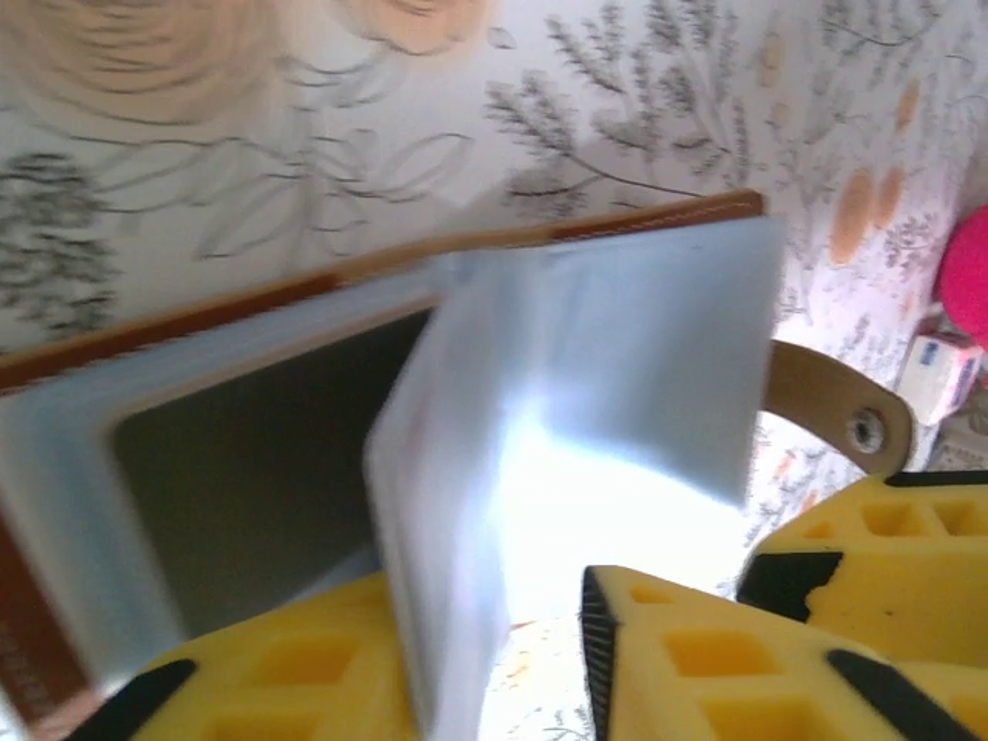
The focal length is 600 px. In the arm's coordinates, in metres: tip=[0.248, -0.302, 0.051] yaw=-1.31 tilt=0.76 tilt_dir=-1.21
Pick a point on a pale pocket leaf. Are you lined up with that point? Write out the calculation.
Pale pocket leaf: pixel (463, 463)
Where the gripper would land if lowered vertically: (380, 497)
Gap right in the image ≈ 0.004 m
Gap up in the image ≈ 0.014 m
Image right, in the arm's axes = (cos(yaw), sin(yaw)) = (cos(-1.31), sin(-1.31)) = (0.258, -0.966)
Image up, in the arm's axes = (-sin(yaw), cos(yaw)) = (0.966, 0.258)
Move = gap right × image right + gap up × image up = 0.004 × (0.258, -0.966) + 0.014 × (0.966, 0.258) = (0.015, 0.000) m
New position = tip + move = (0.248, -0.302) + (0.015, 0.000) = (0.263, -0.302) m
Length of the move = √(0.015² + 0.000²) = 0.015 m
Lined up (within 0.02 m)? 0.015 < 0.02, so yes
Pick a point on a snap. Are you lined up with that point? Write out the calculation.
Snap: pixel (866, 431)
Where the gripper would land if lowered vertically: (380, 497)
Gap right in the image ≈ 0.102 m
Gap up in the image ≈ -0.003 m
Image right, in the arm's axes = (cos(yaw), sin(yaw)) = (cos(-1.31), sin(-1.31)) = (0.258, -0.966)
Image up, in the arm's axes = (-sin(yaw), cos(yaw)) = (0.966, 0.258)
Move = gap right × image right + gap up × image up = 0.102 × (0.258, -0.966) + (-0.003) × (0.966, 0.258) = (0.023, -0.099) m
New position = tip + move = (0.248, -0.302) + (0.023, -0.099) = (0.271, -0.401) m
Length of the move = √(0.023² + (-0.099)²) = 0.102 m
Lined up (within 0.02 m)? 0.102 ≥ 0.02, so no
